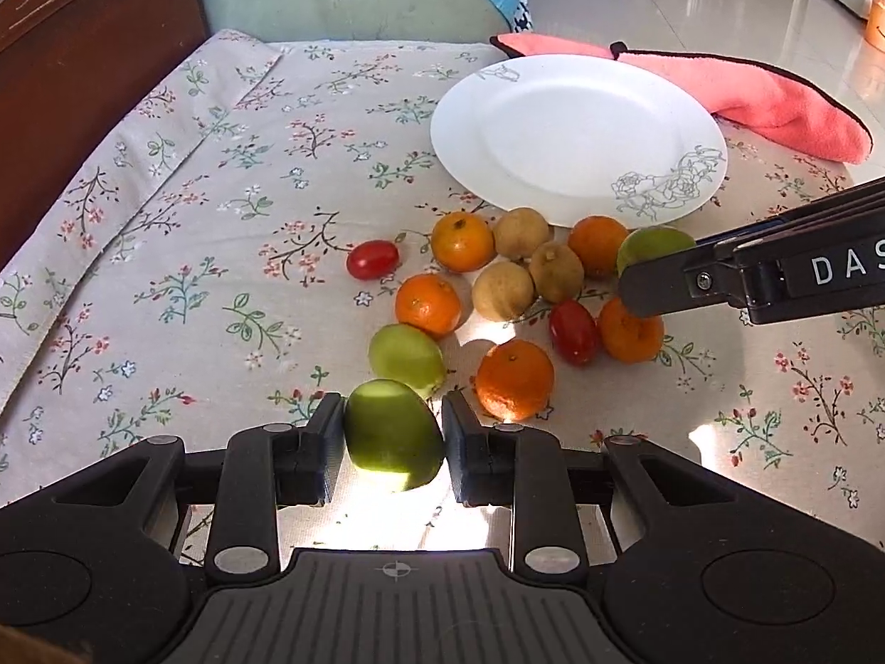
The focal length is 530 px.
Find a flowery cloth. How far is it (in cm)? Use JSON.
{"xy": [182, 294], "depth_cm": 27.9}
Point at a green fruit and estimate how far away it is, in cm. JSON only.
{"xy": [395, 443], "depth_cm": 13.4}
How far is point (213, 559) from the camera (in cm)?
6.1
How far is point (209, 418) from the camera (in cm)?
22.6
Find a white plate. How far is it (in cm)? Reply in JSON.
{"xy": [569, 137], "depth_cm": 34.4}
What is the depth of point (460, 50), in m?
0.469
